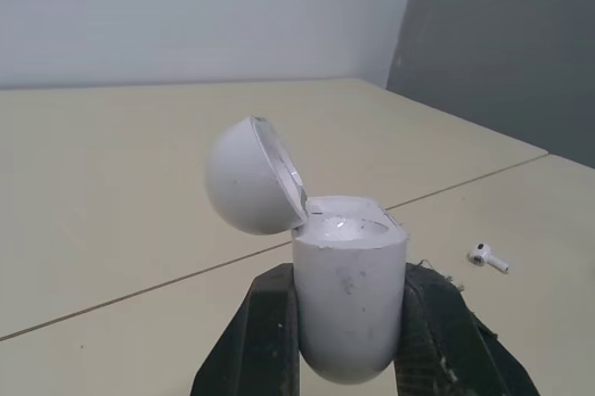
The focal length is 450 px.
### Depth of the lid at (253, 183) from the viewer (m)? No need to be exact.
The camera is 0.07m from the lid at (253, 183).

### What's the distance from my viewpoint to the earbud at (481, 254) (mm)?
Somewhere near 330mm.

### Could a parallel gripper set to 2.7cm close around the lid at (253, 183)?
yes

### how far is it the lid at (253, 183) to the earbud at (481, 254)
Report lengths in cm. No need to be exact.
Somewhere around 29cm.

